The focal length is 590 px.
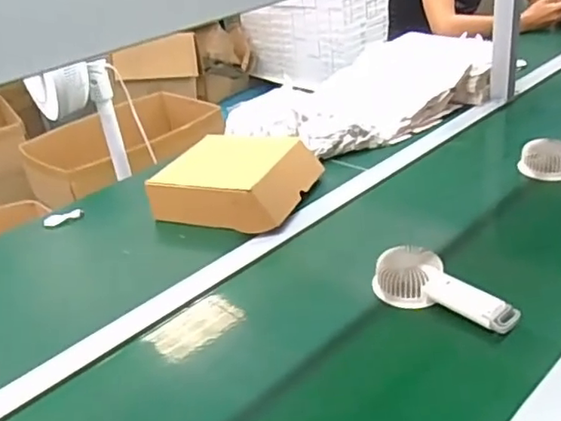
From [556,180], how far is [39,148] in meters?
1.74

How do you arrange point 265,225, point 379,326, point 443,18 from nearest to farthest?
point 379,326 → point 265,225 → point 443,18

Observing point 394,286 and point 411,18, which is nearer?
point 394,286

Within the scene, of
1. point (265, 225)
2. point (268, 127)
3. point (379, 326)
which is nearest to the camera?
point (379, 326)

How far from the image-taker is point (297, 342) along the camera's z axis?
2.319 feet

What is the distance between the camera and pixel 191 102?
2389mm

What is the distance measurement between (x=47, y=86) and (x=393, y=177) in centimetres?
74.8

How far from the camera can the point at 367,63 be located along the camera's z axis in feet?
4.49

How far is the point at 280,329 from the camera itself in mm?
724

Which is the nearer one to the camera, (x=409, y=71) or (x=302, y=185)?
(x=302, y=185)

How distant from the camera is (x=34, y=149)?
2.10 m

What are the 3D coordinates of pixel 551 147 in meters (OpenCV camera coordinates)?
(0.439, -0.102, 0.963)

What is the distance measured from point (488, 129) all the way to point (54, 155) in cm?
147.9

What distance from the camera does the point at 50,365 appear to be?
0.73 metres

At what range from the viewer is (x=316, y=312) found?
0.74 meters

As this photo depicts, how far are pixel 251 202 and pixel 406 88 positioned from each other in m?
0.51

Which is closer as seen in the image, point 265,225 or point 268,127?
point 265,225

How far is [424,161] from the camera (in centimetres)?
114.0

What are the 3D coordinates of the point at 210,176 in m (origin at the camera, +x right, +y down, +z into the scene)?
(-0.111, -0.055, 0.950)

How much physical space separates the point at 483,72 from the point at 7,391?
1028mm

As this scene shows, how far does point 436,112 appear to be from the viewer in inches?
46.48

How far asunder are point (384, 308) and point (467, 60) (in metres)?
0.72

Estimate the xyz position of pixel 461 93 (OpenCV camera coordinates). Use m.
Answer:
(0.371, -0.241, 1.222)
